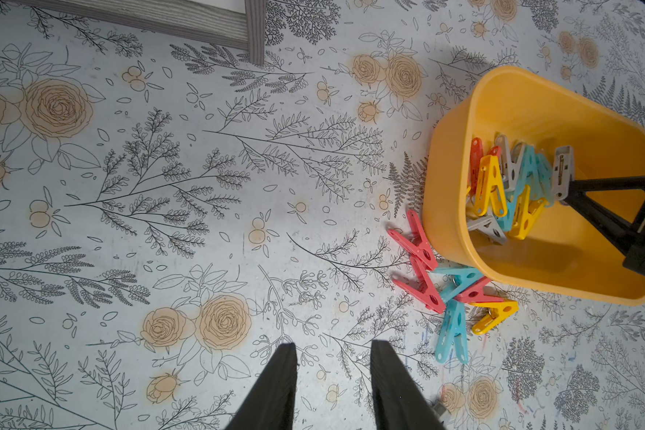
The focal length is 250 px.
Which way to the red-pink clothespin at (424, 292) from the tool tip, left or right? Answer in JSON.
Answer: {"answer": "right"}
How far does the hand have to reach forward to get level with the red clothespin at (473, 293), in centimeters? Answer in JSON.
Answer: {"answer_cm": 12.0}
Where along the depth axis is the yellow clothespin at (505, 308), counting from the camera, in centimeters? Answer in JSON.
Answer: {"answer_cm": 25.0}
